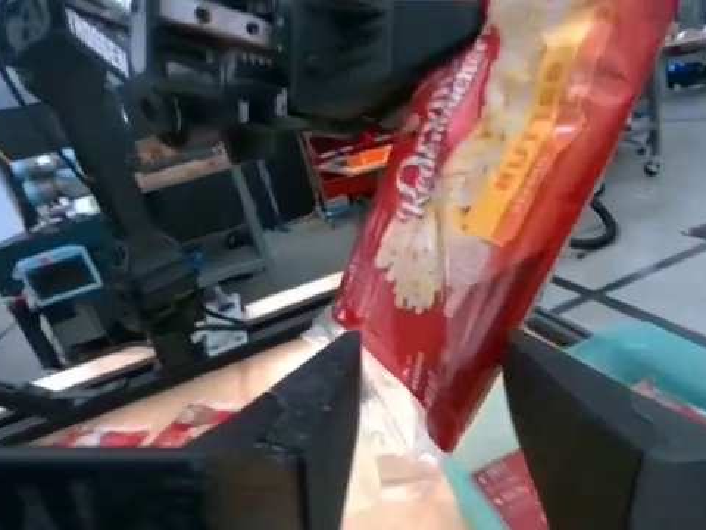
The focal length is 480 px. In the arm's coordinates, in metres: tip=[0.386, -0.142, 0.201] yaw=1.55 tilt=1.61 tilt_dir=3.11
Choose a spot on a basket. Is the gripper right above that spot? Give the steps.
Basket: pixel (677, 370)
Spot straight below the gripper: (430, 349)
Offset right in the image ≈ 0.157 m
Offset up in the image ≈ 0.188 m (measured parallel to the ground, though from here the point appears below the landing spot)
Image right, in the arm's axes = (cos(yaw), sin(yaw)) = (cos(1.55), sin(1.55)) = (0.021, 1.000)
Image up, in the arm's axes = (-sin(yaw), cos(yaw)) = (-1.000, 0.021)
Move = offset right × image right + offset up × image up = 0.157 × (0.021, 1.000) + 0.188 × (-1.000, 0.021) = (-0.185, 0.161) m
Target = tip + move = (0.386, -0.142) + (-0.185, 0.161) = (0.201, 0.019) m
Distance to move = √((-0.185)² + 0.161²) = 0.245 m
Lined up (within 0.02 m)? 0.245 ≥ 0.02, so no
